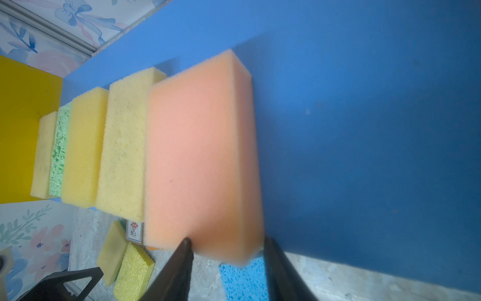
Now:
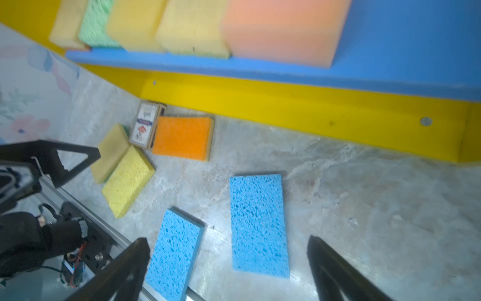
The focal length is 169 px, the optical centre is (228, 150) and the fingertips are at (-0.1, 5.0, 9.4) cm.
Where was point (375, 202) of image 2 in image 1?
[366, 273]
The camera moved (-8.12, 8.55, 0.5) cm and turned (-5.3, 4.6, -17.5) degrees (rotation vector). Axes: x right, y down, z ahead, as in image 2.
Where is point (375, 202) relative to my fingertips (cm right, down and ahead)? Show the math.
Match in image 1: (366, 273)
Lens distortion: small
Without the rotation = (366, 273) rotated by (5.3, -4.6, 17.5) degrees = (302, 275)
Shift in x = 302 - 375 = -73 px
Pixels from centre = 302 - 228 = 74 px
Depth = (focal length * move right - pixels from centre * move ahead) / shift = (169 * (-8.12) - 74 * 0.5) / (-73) = (-1372.28 - 37) / (-73) = -1409.28 / (-73) = 19.3 cm
Right of the camera ~ 16.9 cm
Down from the camera ~ 5.6 cm
From the fingertips = (right, down, depth) - fingertips = (16.9, 5.6, 19.3) - (-0.1, 5.0, 9.4) = (17.0, 0.6, 9.9) cm
Between the fingers? no
